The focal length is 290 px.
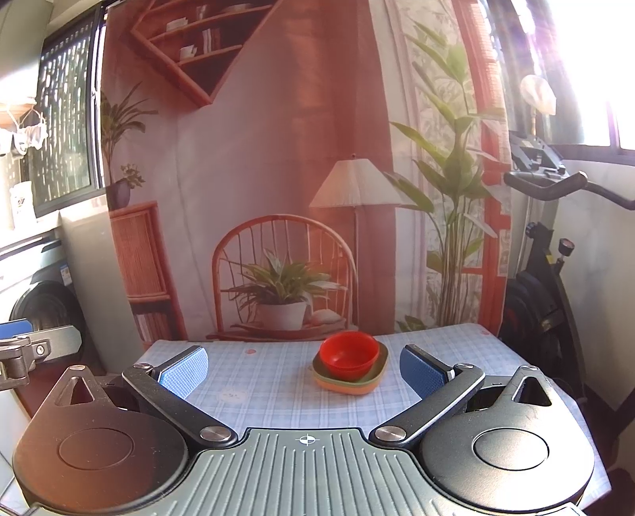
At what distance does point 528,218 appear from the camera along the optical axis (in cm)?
80.9

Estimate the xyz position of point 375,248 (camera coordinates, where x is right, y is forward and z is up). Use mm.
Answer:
(197, 799, 77)

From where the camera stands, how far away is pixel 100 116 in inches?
27.11

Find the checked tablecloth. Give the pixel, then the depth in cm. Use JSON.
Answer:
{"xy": [278, 401], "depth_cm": 55.7}

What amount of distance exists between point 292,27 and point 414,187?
56.6 centimetres

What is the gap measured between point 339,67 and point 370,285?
0.618m

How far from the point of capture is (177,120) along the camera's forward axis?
0.698 m

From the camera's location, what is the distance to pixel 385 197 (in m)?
0.747

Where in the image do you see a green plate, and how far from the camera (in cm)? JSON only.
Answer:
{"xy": [376, 371], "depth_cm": 55.5}

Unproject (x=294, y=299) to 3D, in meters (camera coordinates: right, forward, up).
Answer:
(-0.026, 0.856, -0.067)

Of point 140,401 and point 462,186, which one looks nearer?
point 140,401

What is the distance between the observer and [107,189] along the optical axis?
765mm

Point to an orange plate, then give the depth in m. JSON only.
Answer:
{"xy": [337, 386], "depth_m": 0.544}

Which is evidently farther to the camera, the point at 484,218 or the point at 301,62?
the point at 484,218

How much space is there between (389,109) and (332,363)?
643 millimetres

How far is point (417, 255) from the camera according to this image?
80.0cm

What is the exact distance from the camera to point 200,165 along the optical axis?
74.0cm

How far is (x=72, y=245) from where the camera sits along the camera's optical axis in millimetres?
1222

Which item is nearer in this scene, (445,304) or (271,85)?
(271,85)

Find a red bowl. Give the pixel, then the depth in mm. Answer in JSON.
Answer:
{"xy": [349, 354], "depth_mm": 615}

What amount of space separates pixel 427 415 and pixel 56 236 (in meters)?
1.795
